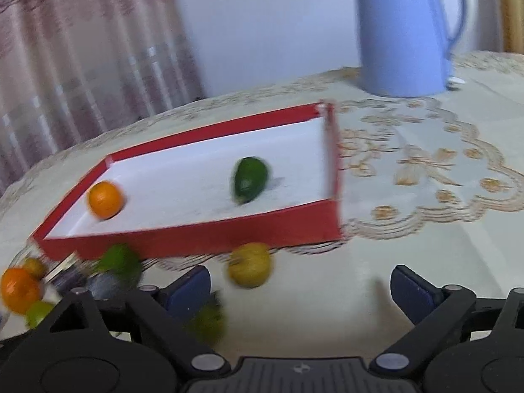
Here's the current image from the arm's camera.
How far apart, point to point, are the small orange @ (106,198) and the blue kettle @ (407,44) in cm? No need to be exact. Write numbers in words.
Forty-three centimetres.
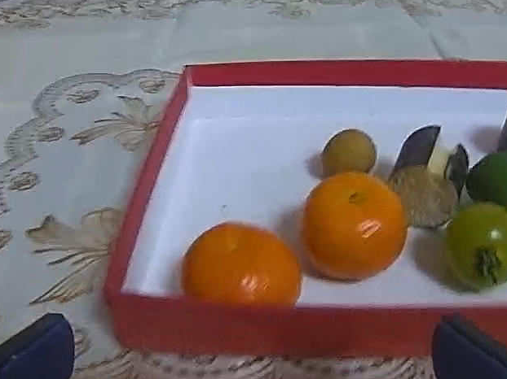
How far apart, point to point, are the red tray @ (245,130) and the orange @ (354,221) in cm? No need to be exact. Write numbers in words.
Thirteen centimetres.
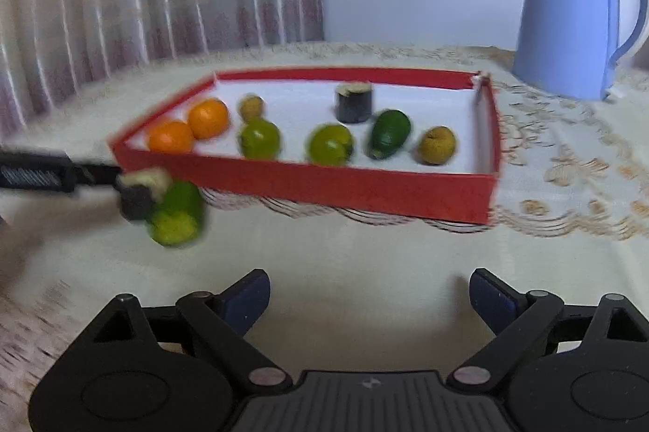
How far apart, point to point, are the green fruit @ (392,127) and the red box @ (449,196) in cm? No need to be exact. Write numbers in words.
Eight centimetres.
